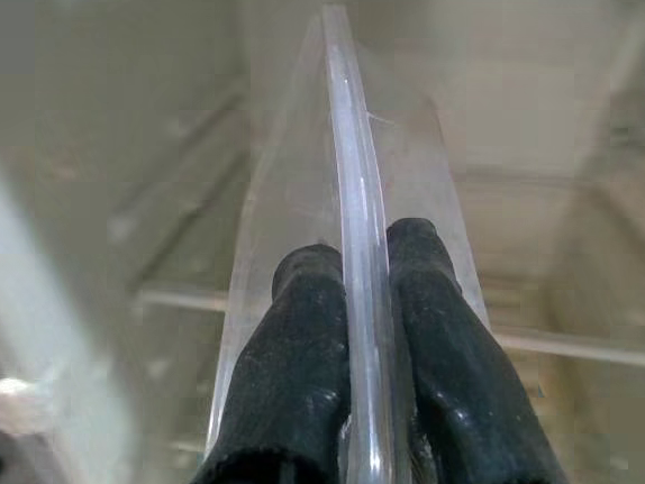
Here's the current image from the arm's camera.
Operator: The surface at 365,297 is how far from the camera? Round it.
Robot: Roughly 8 centimeters.
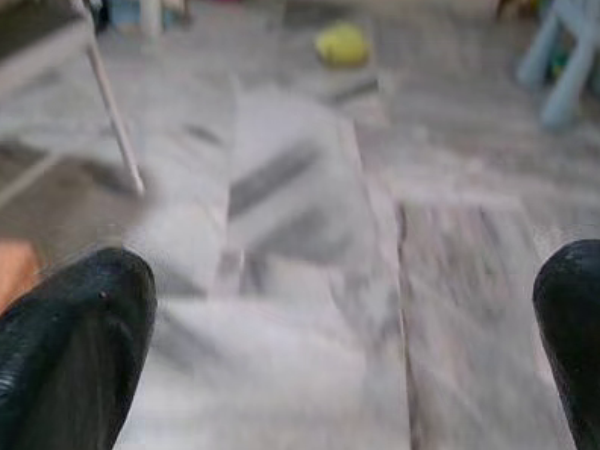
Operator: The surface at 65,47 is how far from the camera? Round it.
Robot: Roughly 102 centimeters.
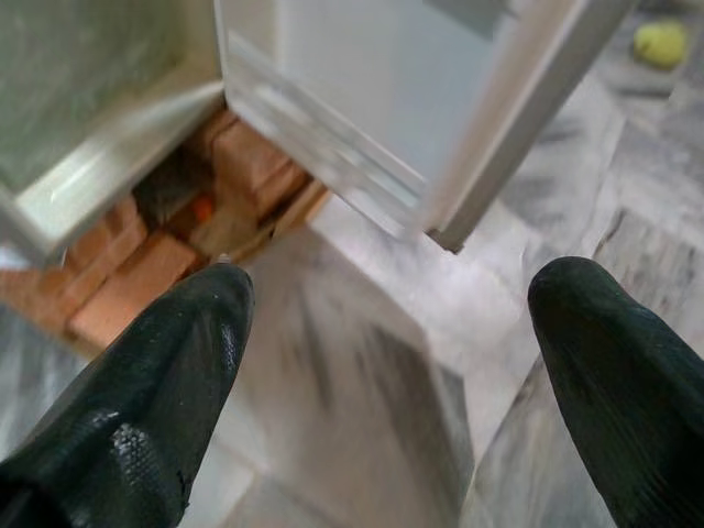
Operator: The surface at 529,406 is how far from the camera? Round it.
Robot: Roughly 83 centimeters.
